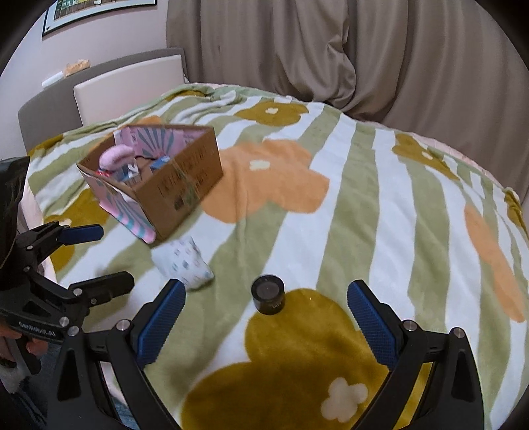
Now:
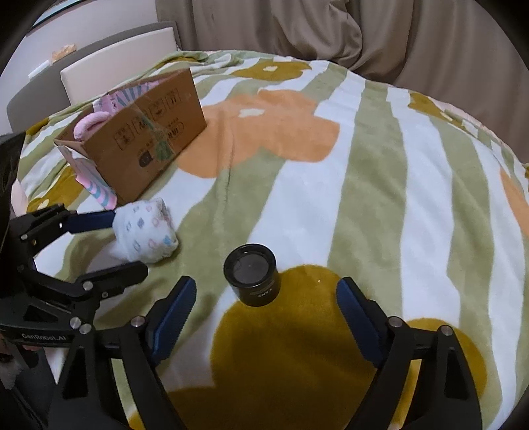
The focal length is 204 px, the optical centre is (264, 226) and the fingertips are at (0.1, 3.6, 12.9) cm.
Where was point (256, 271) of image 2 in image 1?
[271, 291]
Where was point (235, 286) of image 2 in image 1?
[258, 300]
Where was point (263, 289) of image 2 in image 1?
[276, 303]
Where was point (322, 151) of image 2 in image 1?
[315, 204]
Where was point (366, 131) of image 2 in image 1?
[350, 185]
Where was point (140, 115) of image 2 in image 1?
[177, 169]
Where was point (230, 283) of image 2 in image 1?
[255, 299]
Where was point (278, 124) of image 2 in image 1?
[281, 179]
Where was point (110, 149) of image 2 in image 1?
[155, 196]
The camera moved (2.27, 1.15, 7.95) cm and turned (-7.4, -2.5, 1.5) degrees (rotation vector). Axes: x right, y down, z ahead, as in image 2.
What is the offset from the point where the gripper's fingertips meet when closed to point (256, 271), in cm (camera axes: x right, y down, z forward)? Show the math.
Same point in image 1: (271, 291)
Lens distortion: small
With the camera's turn undone = (271, 291) rotated by (7.4, 2.5, -1.5) degrees = (281, 263)
Disparity in x = 281 - 256 = 25 px
Pixels from centre = 281 - 264 = 17 px
Depth = (focal length × move right - pixels from centre × move ahead) / disparity = (204 × 2.27 - 17 × 7.95) / 25 = (463.08 - 135.15) / 25 = 327.93 / 25 = 13.1 cm
Right of the camera = (x - centre x) × depth / focal length = (256 - 264) × 13.1 / 204 = -0.5 cm
Down from the camera = (y - centre y) × depth / focal length = (271 - 226) × 13.1 / 204 = 2.9 cm
Offset = (right, down, depth) - fingertips = (-0.5, 2.9, 13.1) - (0.1, 3.6, 12.9) = (-0.6, -0.7, 0.2) cm
Between the fingers? yes
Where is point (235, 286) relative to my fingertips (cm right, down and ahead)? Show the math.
Same point in image 1: (258, 300)
Lens distortion: small
With the camera's turn undone = (258, 300) rotated by (7.4, 2.5, -1.5) degrees = (269, 271)
Disparity in x = 269 - 235 = 34 px
Pixels from centre = 269 - 264 = 5 px
Depth = (focal length × move right - pixels from centre × move ahead) / disparity = (204 × 2.27 - 5 × 7.95) / 34 = (463.08 - 39.75) / 34 = 423.33 / 34 = 12.5 cm
Right of the camera ≈ -1.9 cm
Down from the camera ≈ 3.8 cm
Offset = (right, down, depth) - fingertips = (-1.9, 3.8, 12.5) - (0.1, 3.6, 12.9) = (-2.0, 0.2, -0.4) cm
Between the fingers? yes
